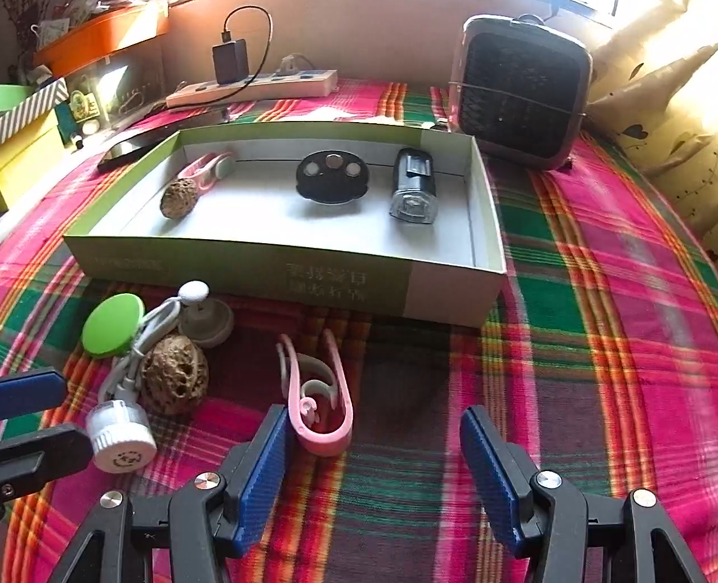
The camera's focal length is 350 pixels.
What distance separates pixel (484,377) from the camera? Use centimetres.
13.6 centimeters

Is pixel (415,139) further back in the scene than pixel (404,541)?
yep

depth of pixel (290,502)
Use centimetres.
10.2 centimeters

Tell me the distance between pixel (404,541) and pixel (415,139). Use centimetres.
23.8 centimeters

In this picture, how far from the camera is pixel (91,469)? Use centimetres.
10.1 centimeters

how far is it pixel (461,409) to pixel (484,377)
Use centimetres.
1.9 centimeters

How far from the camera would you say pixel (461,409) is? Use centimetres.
12.6 centimeters

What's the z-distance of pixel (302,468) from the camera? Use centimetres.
11.1 centimeters

